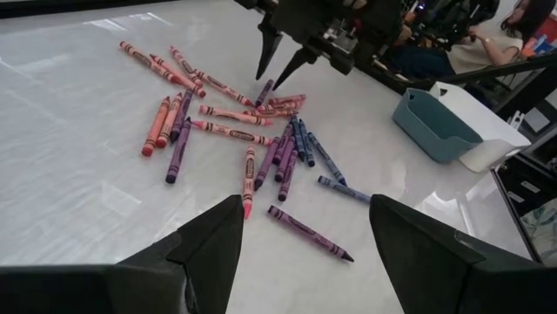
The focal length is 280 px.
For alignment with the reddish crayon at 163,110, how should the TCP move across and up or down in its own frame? The alignment correction needed for the reddish crayon at 163,110 in the end effector's frame is 11.8 centimetres to the left and 0.9 centimetres up.
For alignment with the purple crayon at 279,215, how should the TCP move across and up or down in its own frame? The alignment correction needed for the purple crayon at 279,215 in the end effector's frame is 1.1 centimetres to the left and 7.2 centimetres down.
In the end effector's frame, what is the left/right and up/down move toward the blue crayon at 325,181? To line the gripper up with the blue crayon at 325,181 in its own frame, it should move 3.8 centimetres to the right and 7.2 centimetres down.
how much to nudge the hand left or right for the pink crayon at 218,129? Laterally, the pink crayon at 218,129 lies away from the gripper tips by 7.3 centimetres to the left.
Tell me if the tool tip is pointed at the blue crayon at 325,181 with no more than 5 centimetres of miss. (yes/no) no
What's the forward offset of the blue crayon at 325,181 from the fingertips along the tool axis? The approach depth from the fingertips to the blue crayon at 325,181 is about 18.1 centimetres.
